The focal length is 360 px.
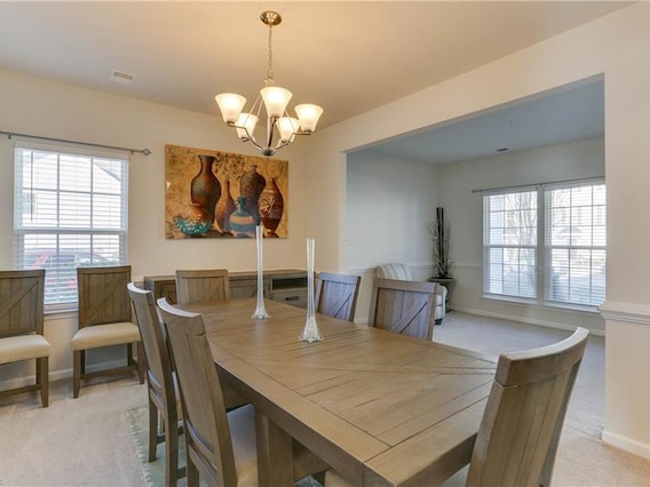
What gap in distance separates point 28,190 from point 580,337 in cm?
404

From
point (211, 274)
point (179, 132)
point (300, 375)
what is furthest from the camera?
point (179, 132)

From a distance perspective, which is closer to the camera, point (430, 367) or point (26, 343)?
point (430, 367)

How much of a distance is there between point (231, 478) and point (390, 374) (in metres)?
0.65

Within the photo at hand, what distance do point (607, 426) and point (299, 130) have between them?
9.00 ft

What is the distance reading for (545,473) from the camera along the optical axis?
1145mm

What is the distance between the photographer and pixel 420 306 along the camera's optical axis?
6.64ft

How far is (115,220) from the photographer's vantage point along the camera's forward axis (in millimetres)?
3578

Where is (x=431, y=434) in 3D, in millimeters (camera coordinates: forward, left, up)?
(942, -284, -509)

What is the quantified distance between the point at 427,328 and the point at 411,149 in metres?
4.06

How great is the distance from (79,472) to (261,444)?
1.47 meters

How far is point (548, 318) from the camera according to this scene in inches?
206

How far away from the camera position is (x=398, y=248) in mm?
6042

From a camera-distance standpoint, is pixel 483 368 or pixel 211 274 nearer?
pixel 483 368

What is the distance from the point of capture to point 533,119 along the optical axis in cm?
408

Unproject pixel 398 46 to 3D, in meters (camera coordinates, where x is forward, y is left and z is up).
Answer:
(2.61, -0.54, 1.45)

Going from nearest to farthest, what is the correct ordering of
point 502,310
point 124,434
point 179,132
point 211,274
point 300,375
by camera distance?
1. point 300,375
2. point 124,434
3. point 211,274
4. point 179,132
5. point 502,310

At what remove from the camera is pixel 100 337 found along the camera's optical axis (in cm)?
297

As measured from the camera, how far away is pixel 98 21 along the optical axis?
2.33m

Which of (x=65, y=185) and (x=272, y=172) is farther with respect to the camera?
(x=272, y=172)

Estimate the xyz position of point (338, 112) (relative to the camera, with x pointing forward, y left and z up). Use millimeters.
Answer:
(3973, -149, 1462)

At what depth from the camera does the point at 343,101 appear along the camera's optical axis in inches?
143

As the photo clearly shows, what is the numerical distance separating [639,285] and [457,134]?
3.07m
